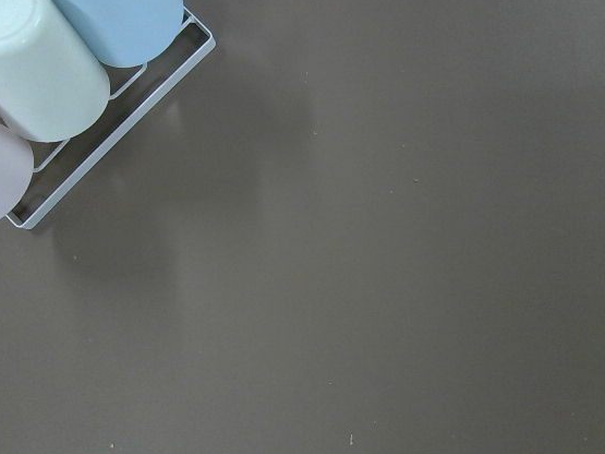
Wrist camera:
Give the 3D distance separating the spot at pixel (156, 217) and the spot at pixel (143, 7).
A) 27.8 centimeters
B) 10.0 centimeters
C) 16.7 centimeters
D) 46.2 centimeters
C)
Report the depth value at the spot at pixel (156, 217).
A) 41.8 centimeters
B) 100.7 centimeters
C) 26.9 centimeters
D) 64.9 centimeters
A)
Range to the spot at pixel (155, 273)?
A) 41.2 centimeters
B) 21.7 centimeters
A)
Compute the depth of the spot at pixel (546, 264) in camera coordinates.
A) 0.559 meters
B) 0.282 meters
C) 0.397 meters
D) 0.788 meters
C)
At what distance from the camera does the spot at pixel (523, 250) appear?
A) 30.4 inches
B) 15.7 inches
B)
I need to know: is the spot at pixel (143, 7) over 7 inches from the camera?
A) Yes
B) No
A)
